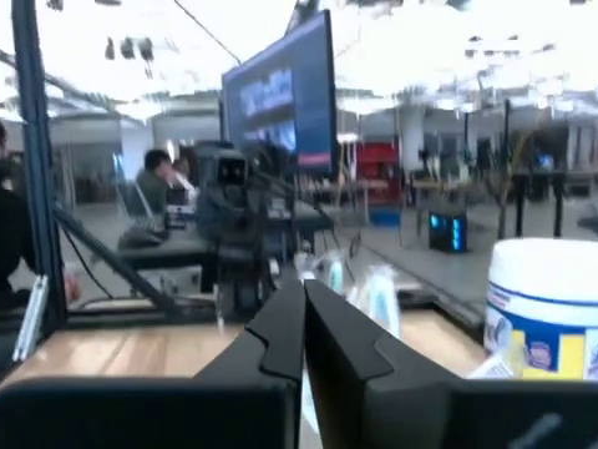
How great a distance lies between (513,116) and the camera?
17.202ft

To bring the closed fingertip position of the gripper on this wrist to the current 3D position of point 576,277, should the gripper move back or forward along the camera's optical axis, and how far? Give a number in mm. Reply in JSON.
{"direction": "forward", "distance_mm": 221}

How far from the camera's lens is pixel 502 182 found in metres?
5.383

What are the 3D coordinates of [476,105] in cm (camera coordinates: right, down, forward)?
(225.7, -152.6, 538.7)

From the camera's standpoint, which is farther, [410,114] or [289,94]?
[410,114]

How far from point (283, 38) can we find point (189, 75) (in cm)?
415.2

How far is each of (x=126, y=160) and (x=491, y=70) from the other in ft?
15.470

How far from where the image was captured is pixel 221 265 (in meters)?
0.767

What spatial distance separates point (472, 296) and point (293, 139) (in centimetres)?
296.6

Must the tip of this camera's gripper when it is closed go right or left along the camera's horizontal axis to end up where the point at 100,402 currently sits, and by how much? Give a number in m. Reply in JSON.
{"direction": "left", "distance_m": 0.018}

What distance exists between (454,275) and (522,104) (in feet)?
8.151

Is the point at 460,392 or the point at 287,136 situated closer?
the point at 460,392

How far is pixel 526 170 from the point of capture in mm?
5199

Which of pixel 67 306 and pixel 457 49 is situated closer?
pixel 67 306

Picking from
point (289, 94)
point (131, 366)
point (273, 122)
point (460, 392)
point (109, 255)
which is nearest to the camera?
point (460, 392)

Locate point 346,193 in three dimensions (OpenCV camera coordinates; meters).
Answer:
(0.658, -0.430, 5.798)

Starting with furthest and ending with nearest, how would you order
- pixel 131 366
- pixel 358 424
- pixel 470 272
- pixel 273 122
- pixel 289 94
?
pixel 470 272 → pixel 273 122 → pixel 289 94 → pixel 131 366 → pixel 358 424

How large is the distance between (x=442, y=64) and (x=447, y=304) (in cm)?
531.2

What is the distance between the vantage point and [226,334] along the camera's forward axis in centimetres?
70.6

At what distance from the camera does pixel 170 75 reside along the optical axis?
489.2 cm

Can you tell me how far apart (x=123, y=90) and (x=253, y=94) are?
4.181 m

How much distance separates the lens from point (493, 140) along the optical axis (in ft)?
17.659

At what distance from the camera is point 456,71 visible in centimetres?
536.9

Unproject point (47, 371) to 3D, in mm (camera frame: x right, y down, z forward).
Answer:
(-372, 217, 565)

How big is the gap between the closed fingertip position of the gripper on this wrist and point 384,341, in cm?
4.0

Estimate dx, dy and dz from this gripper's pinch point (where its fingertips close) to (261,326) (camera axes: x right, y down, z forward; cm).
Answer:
(-0.8, 0.0, -3.4)

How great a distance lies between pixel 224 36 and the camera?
475.8 cm
